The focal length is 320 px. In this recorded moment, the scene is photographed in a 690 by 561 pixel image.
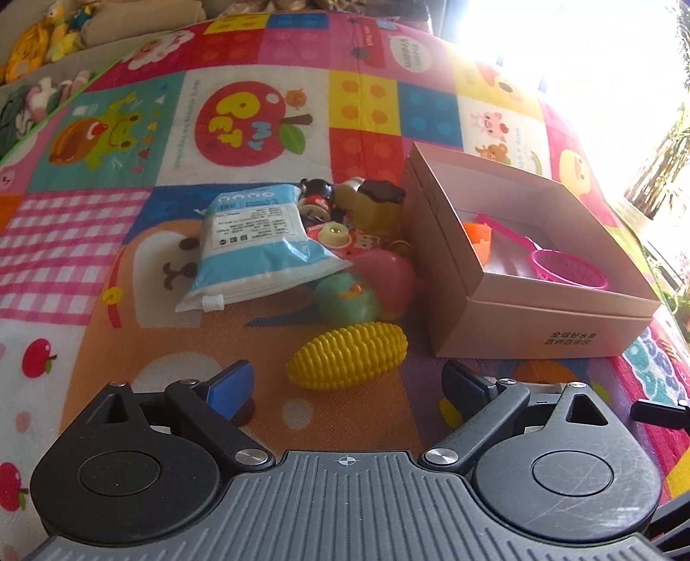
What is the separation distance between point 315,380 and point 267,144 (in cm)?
30.1

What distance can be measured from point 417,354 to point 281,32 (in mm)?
481

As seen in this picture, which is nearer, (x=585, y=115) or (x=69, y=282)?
(x=69, y=282)

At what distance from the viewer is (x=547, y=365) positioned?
19.7 centimetres

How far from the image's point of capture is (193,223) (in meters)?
0.257

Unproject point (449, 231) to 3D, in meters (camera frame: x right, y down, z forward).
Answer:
(0.062, -0.033, 0.187)

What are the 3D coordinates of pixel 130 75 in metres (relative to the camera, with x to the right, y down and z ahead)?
(-0.323, -0.315, 0.325)

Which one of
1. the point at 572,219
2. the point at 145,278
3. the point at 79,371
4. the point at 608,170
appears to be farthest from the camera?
the point at 608,170

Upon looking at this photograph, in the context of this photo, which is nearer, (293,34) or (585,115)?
(293,34)

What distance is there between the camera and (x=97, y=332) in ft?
0.528

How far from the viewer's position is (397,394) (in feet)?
0.558

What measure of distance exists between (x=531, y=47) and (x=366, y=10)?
99.44 inches

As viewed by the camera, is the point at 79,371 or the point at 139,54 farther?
the point at 139,54

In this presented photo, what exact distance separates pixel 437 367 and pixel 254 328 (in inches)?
4.45

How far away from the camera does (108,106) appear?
309 mm

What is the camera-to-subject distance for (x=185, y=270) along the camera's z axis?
215mm

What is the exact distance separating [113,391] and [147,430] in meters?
0.026

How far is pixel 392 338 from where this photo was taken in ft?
0.542

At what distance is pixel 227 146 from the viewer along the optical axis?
33.6cm

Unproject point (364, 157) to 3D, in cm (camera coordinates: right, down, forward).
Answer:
(2.2, -15.8, 37.9)

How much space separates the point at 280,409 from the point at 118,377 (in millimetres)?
97

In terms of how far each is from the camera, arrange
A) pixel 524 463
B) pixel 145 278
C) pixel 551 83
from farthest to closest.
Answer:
pixel 551 83
pixel 145 278
pixel 524 463

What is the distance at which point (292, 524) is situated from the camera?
0.043 metres
